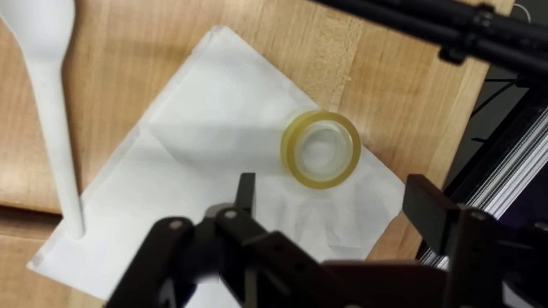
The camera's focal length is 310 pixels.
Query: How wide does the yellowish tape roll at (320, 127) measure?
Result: 4.7 centimeters
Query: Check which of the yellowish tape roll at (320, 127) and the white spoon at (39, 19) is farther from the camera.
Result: the yellowish tape roll
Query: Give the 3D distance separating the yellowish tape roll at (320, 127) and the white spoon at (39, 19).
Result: 15.0 centimeters
